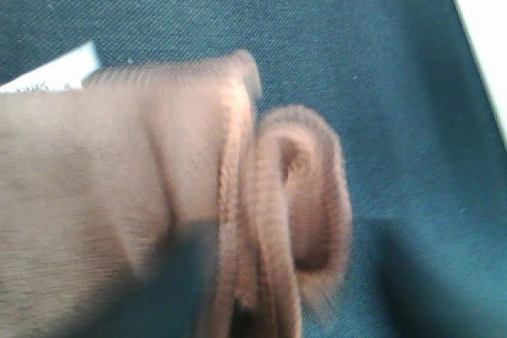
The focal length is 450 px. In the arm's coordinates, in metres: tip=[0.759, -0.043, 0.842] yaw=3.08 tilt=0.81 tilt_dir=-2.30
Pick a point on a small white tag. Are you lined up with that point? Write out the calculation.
Small white tag: at (64, 73)
Where the gripper would land, going straight down: (159, 248)
Error right in the image ≈ -0.048 m
Error up in the image ≈ 0.074 m
Image right, in the arm's axes = (cos(yaw), sin(yaw)) = (cos(3.08), sin(3.08)) = (-0.998, 0.062)
Image up, in the arm's axes = (-sin(yaw), cos(yaw)) = (-0.062, -0.998)
Move = error right · image right + error up · image up = -0.048 · (-0.998, 0.062) + 0.074 · (-0.062, -0.998) = (0.043, -0.077) m
Goal = tip + move = (0.759, -0.043) + (0.043, -0.077) = (0.802, -0.120) m
Length of the move = √(0.043² + (-0.077)²) = 0.088 m
Lined up (within 0.02 m)? 0.088 ≥ 0.02, so no
